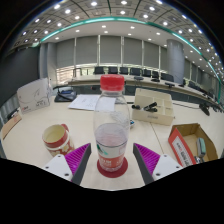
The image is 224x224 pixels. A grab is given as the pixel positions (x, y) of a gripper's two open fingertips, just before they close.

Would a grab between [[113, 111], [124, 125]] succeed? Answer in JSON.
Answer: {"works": false, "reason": "blocked"}

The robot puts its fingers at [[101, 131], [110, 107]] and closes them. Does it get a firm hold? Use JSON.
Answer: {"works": false, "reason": "blocked"}

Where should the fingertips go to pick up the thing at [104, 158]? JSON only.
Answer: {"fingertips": [[89, 117], [132, 113]]}

